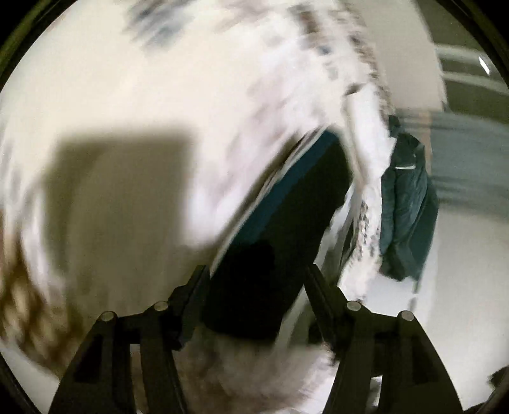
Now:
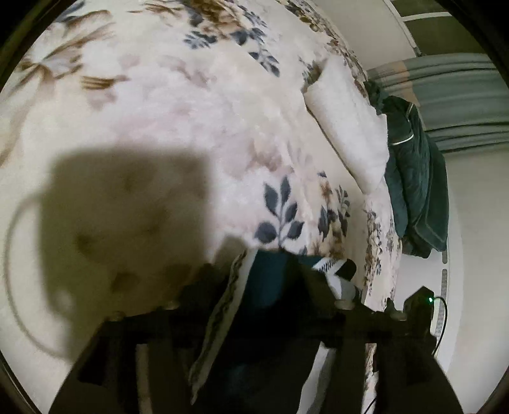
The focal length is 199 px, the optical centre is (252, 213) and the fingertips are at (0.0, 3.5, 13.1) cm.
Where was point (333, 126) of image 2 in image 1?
[355, 126]
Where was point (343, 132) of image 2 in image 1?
[361, 132]
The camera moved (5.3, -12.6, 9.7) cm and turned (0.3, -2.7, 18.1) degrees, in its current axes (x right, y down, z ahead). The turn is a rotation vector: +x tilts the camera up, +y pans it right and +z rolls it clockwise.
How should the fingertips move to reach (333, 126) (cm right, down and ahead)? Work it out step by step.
Same point in image 1: (355, 126)
Lens distortion: too large to triangulate
Estimated depth ≈ 26.6 cm
Right of the camera ≈ 12.4 cm
Down from the camera ≈ -13.3 cm
From the fingertips = (right, down, depth) - fingertips = (12.4, -13.3, 26.6) - (0.0, 3.5, 13.1) = (12.4, -16.8, 13.5) cm
If I closed now, would that point be between the fingertips? no
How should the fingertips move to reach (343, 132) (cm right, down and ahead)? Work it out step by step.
Same point in image 1: (361, 132)
Lens distortion: too large to triangulate
Estimated depth ≈ 27.6 cm
Right of the camera ≈ 14.7 cm
Down from the camera ≈ -13.1 cm
From the fingertips = (right, down, depth) - fingertips = (14.7, -13.1, 27.6) - (0.0, 3.5, 13.1) = (14.7, -16.6, 14.5) cm
If I closed now, would that point be between the fingertips? no
